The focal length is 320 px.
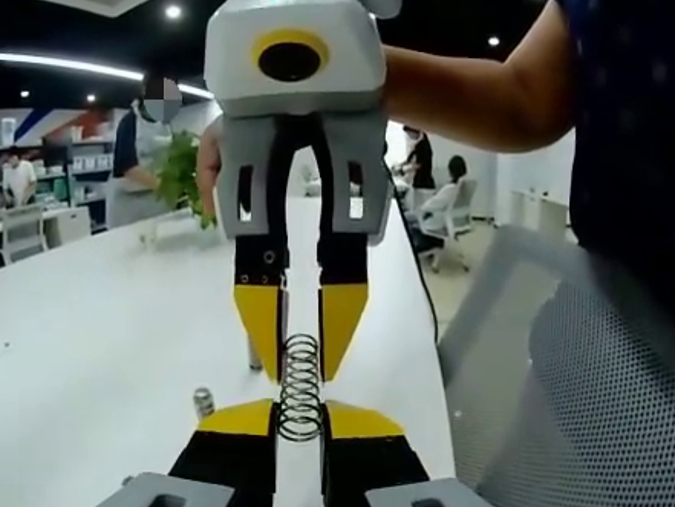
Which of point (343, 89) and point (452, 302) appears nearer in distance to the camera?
point (343, 89)

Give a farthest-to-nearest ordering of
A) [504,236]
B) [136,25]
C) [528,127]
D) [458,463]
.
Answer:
[136,25], [504,236], [528,127], [458,463]

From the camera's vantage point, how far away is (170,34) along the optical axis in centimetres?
297.6

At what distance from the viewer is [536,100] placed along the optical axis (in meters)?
0.253

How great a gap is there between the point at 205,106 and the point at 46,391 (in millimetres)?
5779

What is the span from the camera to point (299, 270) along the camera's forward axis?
0.655 meters

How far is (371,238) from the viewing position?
143 mm

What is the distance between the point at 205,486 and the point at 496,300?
1.087 feet

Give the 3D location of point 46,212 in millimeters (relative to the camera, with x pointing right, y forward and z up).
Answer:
(-2885, 2235, 415)

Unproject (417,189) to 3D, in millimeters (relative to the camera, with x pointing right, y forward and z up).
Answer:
(961, 3743, 763)

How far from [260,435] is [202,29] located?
174.36 inches

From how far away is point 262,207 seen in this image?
0.462ft

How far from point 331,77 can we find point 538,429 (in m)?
0.273

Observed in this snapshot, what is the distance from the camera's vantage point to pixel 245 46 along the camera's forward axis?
9.5cm

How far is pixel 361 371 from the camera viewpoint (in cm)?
33.2

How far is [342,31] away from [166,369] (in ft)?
1.176

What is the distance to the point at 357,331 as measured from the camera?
418 millimetres

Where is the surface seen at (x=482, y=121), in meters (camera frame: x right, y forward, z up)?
(0.139, 0.264, 0.122)

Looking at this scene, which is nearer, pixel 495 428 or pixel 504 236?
pixel 495 428

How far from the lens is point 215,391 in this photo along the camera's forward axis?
0.941ft

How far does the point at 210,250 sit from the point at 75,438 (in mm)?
664

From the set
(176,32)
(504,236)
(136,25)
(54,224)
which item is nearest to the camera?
(504,236)

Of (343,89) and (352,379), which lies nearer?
(343,89)
